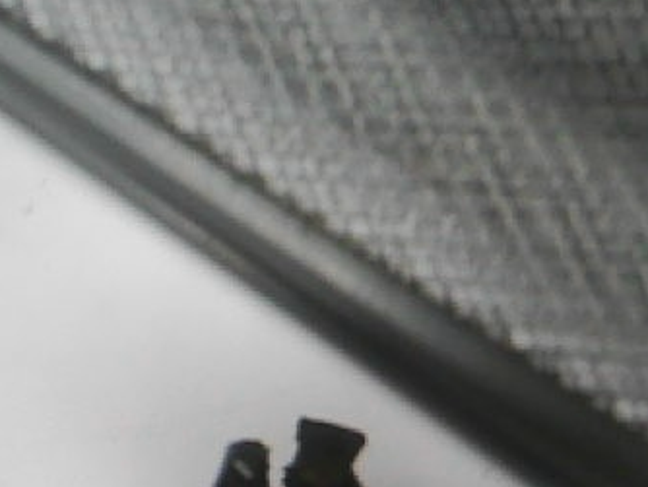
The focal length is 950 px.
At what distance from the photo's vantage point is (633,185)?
0.187m

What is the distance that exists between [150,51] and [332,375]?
73mm

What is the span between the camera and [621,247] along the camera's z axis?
186mm

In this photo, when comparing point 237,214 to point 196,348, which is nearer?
point 237,214

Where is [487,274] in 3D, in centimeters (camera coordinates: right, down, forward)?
(3.1, 0.6, 18.5)

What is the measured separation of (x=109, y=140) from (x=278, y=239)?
0.034 m

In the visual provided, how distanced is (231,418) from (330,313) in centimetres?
4.0

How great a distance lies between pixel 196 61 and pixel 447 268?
63mm

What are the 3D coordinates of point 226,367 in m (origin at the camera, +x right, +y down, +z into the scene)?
(-0.019, 0.025, 0.189)

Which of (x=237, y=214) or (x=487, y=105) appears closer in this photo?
(x=237, y=214)

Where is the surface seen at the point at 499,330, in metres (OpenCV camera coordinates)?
(0.033, 0.017, 0.183)

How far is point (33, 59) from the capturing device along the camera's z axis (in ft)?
0.519

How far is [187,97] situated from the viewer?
18.4cm

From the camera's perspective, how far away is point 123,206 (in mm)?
192

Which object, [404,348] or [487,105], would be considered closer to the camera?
[404,348]

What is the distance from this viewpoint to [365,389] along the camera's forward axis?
188 millimetres

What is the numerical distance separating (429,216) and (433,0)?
0.043m

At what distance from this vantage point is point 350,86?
189 mm

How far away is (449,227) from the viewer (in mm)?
186

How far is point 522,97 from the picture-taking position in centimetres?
18.9
